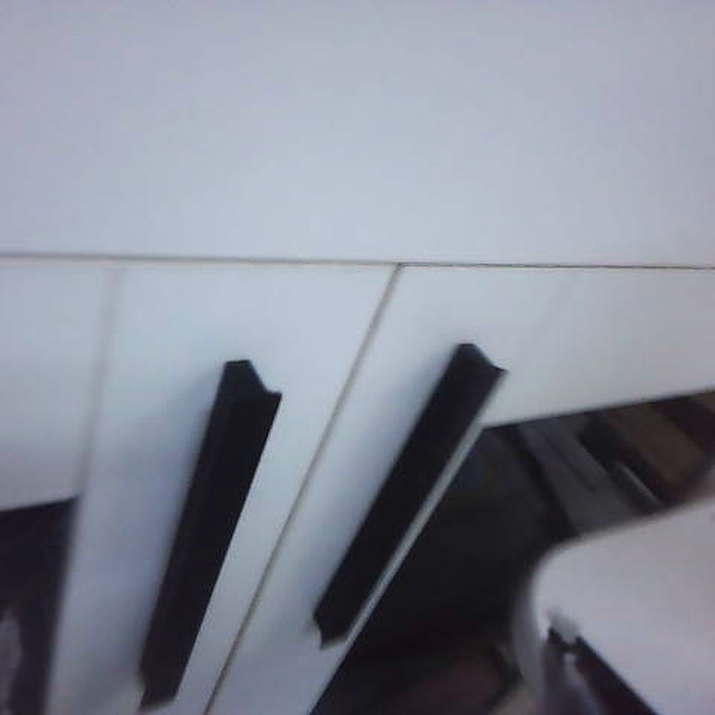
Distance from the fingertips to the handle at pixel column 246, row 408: 6.9 cm.
